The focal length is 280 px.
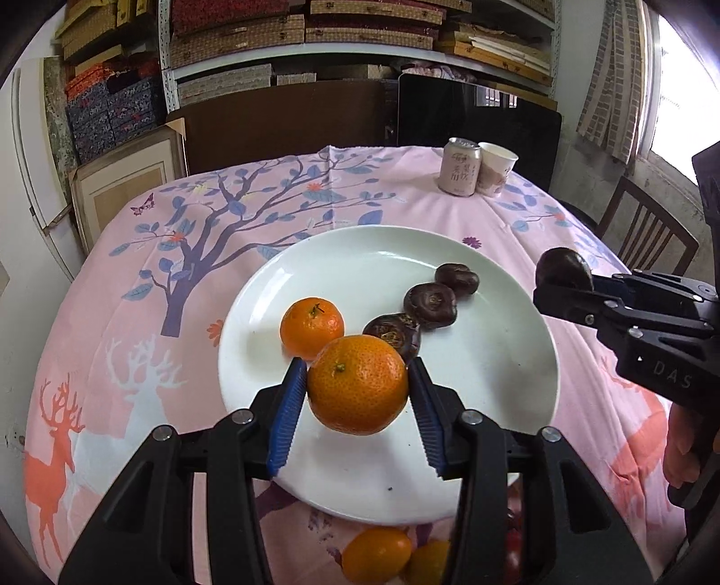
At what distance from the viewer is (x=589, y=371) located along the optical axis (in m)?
0.19

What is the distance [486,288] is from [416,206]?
0.19 m

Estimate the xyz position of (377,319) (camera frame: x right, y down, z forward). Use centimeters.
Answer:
(1.6, 1.7, 20.1)

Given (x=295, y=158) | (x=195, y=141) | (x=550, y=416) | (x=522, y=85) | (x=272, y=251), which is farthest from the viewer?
(x=522, y=85)

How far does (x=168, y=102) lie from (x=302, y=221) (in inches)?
40.39

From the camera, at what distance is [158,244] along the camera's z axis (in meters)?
0.31

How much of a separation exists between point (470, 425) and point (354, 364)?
0.170ft

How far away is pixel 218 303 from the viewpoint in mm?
245

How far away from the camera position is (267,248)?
30.1cm

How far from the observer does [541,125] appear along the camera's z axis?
3.187 ft

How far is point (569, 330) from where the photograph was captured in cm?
22.7

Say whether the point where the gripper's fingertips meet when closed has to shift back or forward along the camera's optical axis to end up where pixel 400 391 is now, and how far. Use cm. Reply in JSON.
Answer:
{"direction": "back", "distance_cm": 2.3}

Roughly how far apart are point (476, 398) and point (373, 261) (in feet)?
0.52

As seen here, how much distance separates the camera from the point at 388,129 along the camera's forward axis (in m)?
1.01

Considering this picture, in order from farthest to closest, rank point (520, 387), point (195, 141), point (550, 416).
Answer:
point (195, 141) > point (520, 387) > point (550, 416)

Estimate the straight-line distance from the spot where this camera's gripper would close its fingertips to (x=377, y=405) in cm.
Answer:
3.0

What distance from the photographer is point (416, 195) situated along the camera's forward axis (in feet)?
1.33

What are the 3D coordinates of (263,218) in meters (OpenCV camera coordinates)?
(-0.128, -0.108, 0.357)

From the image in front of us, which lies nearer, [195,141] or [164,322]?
[164,322]

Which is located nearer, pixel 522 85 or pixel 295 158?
pixel 295 158

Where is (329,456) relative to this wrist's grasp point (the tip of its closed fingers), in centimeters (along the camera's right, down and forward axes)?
(-1.7, 6.5, 2.2)

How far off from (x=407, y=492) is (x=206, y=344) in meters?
0.19

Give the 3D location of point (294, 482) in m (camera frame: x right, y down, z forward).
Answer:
(-0.033, 0.098, 0.120)

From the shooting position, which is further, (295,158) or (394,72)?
(394,72)

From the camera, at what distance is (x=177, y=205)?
385mm

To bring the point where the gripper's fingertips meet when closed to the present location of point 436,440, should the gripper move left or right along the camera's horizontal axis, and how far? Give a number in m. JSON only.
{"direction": "right", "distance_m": 0.024}

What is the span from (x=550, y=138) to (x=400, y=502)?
165.3 centimetres
